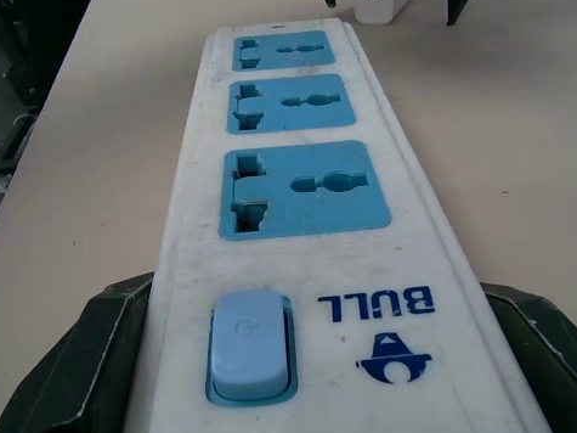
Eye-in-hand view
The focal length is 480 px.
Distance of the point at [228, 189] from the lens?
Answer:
The depth is 0.099m.
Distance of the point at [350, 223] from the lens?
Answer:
The depth is 0.088m.
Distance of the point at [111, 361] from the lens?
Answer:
The depth is 0.063m.
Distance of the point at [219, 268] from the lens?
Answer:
The depth is 0.080m.
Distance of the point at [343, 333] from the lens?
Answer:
The depth is 0.069m.
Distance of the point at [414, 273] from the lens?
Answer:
The depth is 0.077m.
